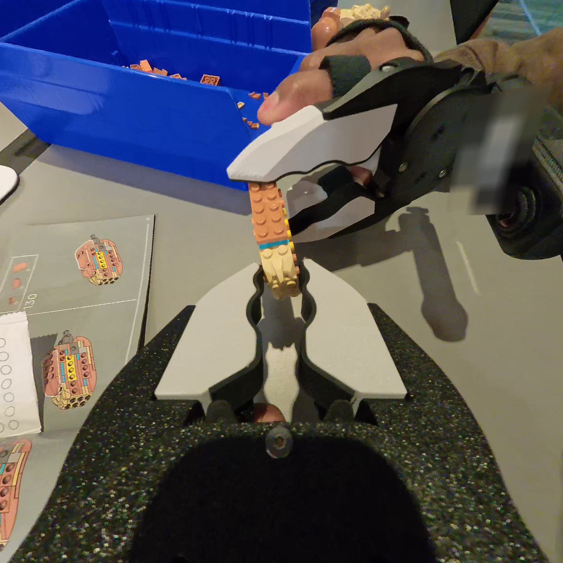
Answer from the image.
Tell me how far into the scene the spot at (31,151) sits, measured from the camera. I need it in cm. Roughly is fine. 28 cm or so.
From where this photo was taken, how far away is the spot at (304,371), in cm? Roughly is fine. Maybe 7 cm.
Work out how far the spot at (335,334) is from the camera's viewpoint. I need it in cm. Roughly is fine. The spot at (335,334) sits about 8 cm away.
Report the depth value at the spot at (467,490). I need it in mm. Maybe 46 mm.
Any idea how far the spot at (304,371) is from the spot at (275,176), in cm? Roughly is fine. Roughly 10 cm.
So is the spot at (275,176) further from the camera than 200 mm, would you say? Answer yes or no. No
